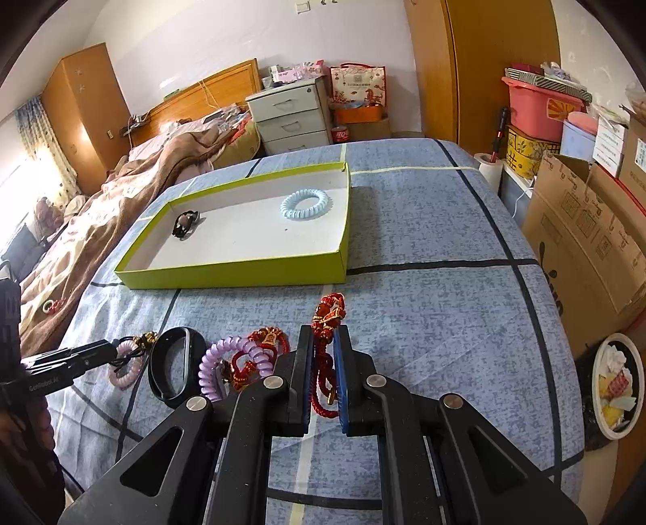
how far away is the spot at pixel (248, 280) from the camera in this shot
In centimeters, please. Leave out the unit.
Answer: 19.6
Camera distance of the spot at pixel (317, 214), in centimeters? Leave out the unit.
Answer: 25.3
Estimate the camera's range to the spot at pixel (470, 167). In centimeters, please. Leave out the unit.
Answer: 26.6
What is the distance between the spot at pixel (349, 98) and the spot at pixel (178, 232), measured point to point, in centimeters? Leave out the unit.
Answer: 147.9
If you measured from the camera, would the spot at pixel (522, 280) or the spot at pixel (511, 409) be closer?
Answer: spot at pixel (511, 409)
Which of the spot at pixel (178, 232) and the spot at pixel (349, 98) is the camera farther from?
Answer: spot at pixel (349, 98)
